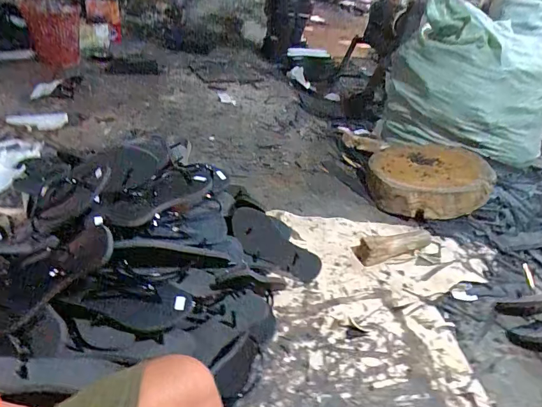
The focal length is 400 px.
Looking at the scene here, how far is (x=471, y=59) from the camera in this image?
131.7 cm

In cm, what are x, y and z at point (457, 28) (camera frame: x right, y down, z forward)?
(66.6, -62.5, 143.1)

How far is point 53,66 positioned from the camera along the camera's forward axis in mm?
1507

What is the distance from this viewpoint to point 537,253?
1.106 meters

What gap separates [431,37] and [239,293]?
4.104 ft

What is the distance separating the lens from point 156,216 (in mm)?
679

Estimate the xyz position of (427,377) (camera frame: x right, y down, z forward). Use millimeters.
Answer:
(293, 327, 751)

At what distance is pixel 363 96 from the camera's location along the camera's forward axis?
1956 millimetres

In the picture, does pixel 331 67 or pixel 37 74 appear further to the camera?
pixel 331 67

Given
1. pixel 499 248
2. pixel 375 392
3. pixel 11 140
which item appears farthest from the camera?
pixel 11 140

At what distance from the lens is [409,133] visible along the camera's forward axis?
1.461 m

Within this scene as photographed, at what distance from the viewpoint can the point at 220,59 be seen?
188.0cm

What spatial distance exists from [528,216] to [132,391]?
3.997ft

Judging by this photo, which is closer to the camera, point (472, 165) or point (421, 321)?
point (421, 321)

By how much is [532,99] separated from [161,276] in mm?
1224

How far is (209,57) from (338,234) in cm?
106.5

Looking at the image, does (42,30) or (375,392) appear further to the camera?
(42,30)

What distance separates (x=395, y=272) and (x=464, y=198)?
0.359 m

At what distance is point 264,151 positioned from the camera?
1.426 m

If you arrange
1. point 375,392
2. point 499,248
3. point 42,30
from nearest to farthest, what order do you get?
point 375,392
point 499,248
point 42,30

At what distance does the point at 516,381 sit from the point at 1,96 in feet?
5.883

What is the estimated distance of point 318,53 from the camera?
1.940 meters

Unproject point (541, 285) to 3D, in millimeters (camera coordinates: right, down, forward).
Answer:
(696, 211, 1031)
